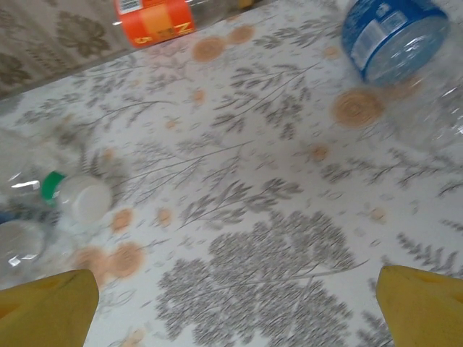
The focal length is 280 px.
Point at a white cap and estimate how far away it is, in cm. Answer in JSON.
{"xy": [84, 198], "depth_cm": 23.8}
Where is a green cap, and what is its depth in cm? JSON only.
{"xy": [55, 177], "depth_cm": 24.7}
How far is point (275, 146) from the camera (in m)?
0.250
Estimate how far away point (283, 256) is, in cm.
21.2
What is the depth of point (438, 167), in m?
0.204
